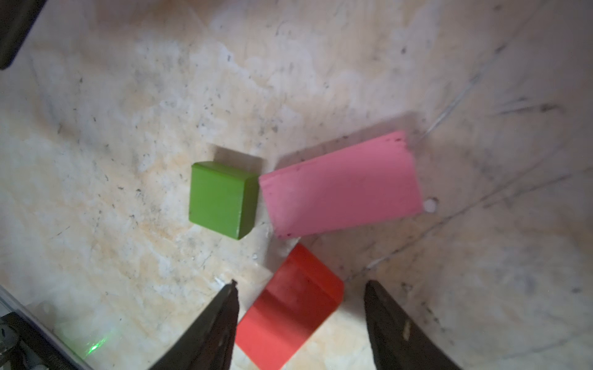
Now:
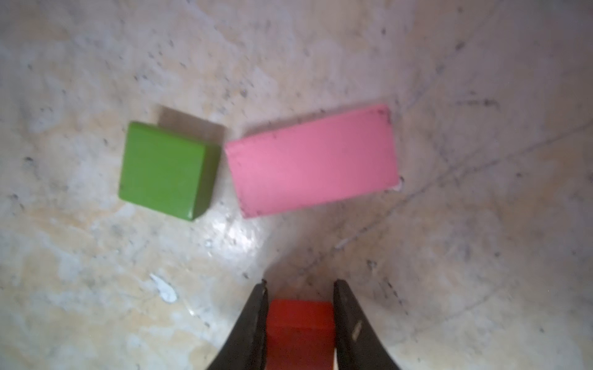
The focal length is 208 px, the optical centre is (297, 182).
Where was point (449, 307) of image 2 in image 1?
[508, 345]
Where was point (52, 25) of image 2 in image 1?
[146, 97]
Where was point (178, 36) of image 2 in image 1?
[223, 90]
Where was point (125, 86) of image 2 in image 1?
[191, 133]
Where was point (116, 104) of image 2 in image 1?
[186, 147]
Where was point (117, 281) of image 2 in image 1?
[193, 280]
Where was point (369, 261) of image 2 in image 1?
[403, 283]
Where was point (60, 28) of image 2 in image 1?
[151, 98]
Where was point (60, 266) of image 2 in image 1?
[159, 265]
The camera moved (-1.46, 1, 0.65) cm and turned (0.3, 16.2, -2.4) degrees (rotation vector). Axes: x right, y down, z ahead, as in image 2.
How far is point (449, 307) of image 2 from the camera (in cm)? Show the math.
In image 1: (508, 345)
Lens distortion: small, but non-square pixels can throw off triangulation
Estimated depth: about 9.5 cm
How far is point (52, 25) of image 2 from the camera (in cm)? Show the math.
In image 1: (146, 97)
Lens distortion: small, but non-square pixels can throw off triangulation
Estimated depth: about 8.4 cm
